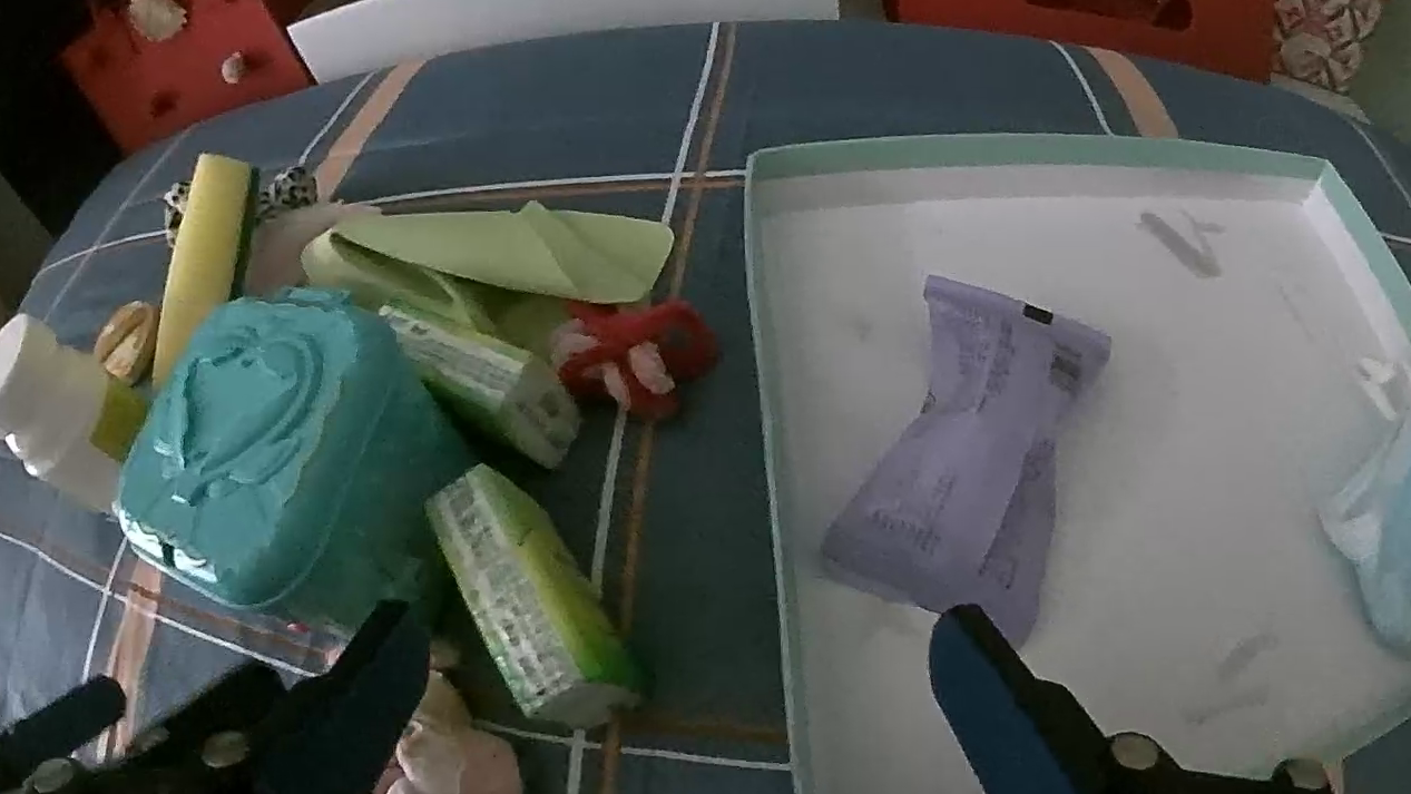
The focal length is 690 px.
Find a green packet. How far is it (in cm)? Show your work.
Location: (484, 376)
Endpoints: (454, 410), (497, 338)
Size in pixels = sqrt((497 - 454)^2 + (410 - 338)^2) = 84 px
Real size ≈ 2.4 cm
Distance = focal length * real size / size in pixels = 690 * 2.4 / 84 = 19.7 cm
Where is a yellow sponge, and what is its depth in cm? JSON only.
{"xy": [206, 271], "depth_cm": 20.5}
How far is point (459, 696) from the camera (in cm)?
18.0
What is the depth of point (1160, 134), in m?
0.26
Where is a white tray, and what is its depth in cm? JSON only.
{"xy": [1227, 411], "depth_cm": 18.4}
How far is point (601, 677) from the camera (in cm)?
14.3
